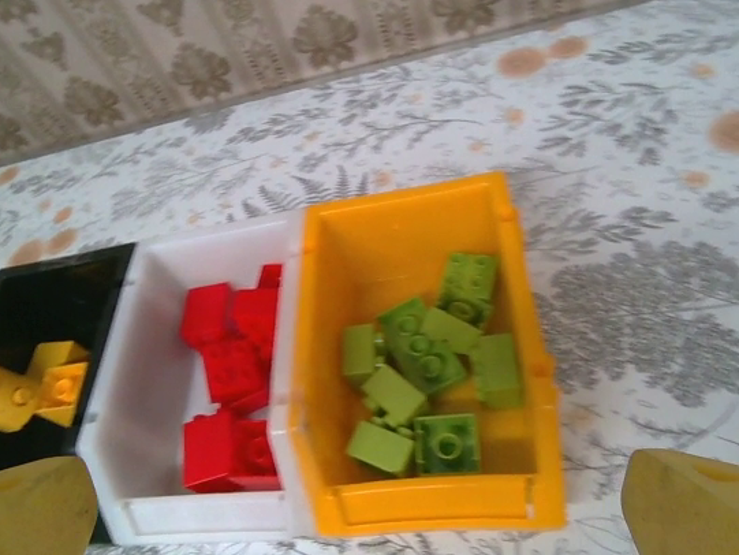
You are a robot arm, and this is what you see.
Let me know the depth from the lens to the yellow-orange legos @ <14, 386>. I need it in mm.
about 332 mm

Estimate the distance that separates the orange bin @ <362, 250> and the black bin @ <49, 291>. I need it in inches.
about 9.4 in

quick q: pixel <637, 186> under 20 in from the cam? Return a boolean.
true

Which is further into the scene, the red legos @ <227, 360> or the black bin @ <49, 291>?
the black bin

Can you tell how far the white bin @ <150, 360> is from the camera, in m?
about 0.333 m

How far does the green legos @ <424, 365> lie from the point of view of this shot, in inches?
about 12.5 in

